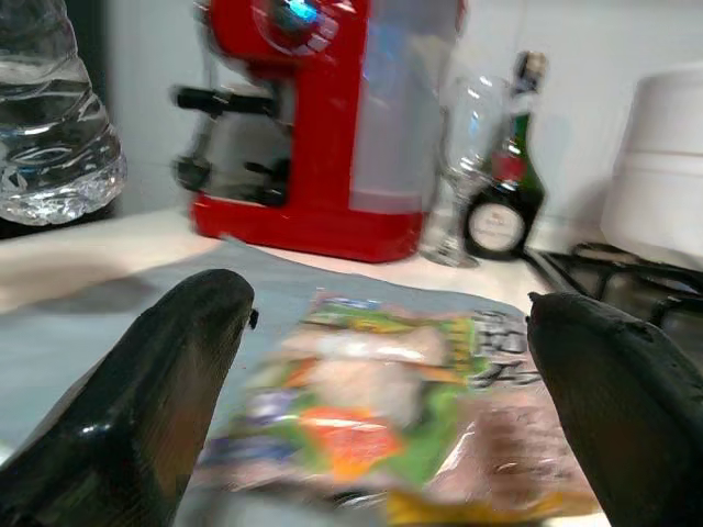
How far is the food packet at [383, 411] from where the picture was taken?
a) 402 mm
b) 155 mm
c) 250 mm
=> b)
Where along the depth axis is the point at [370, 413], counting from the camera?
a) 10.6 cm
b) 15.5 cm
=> b)
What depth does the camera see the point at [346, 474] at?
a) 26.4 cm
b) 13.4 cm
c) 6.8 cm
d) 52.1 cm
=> b)
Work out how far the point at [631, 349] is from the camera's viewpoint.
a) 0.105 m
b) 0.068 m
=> b)
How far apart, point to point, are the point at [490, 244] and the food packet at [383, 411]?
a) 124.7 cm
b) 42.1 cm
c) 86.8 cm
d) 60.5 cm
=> b)
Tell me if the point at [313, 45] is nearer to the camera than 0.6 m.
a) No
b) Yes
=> b)
